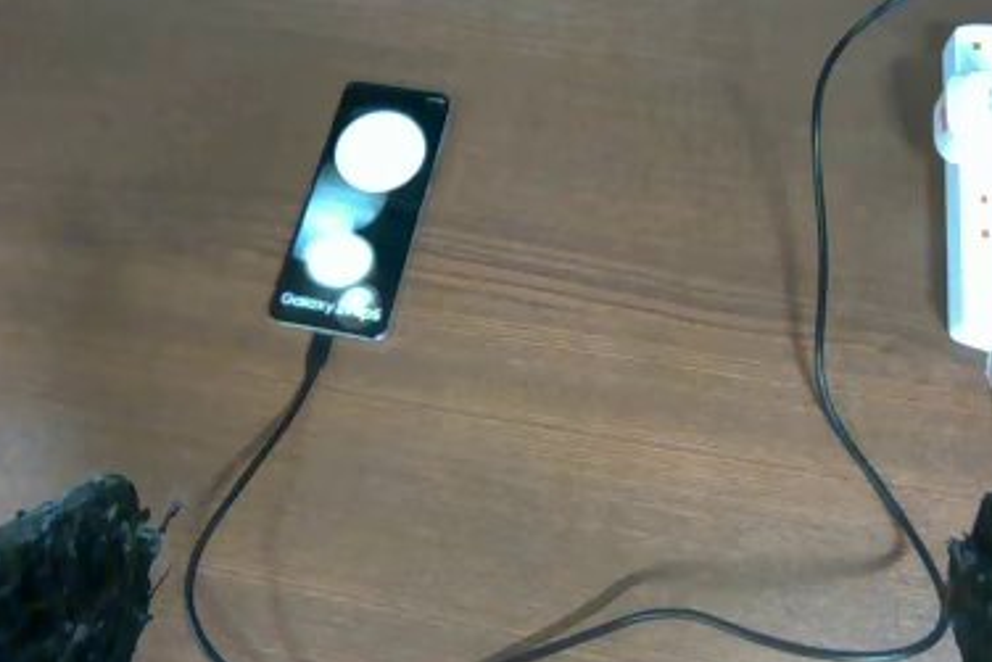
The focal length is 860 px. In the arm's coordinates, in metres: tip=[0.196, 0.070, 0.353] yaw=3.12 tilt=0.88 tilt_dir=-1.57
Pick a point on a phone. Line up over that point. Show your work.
Phone: at (349, 246)
Spot straight below the gripper: (581, 609)
Error right in the picture ≈ -0.136 m
Error up in the picture ≈ 0.194 m
Picture right, in the arm's axes = (cos(yaw), sin(yaw)) = (cos(3.12), sin(3.12)) = (-1.000, 0.022)
Picture up, in the arm's axes = (-sin(yaw), cos(yaw)) = (-0.022, -1.000)
Move = error right × picture right + error up × picture up = -0.136 × (-1.000, 0.022) + 0.194 × (-0.022, -1.000) = (0.132, -0.197) m
Goal = tip + move = (0.196, 0.070) + (0.132, -0.197) = (0.328, -0.127) m
Length of the move = √(0.132² + (-0.197)²) = 0.237 m
Already lined up (within 0.02 m)? 0.237 ≥ 0.02, so no
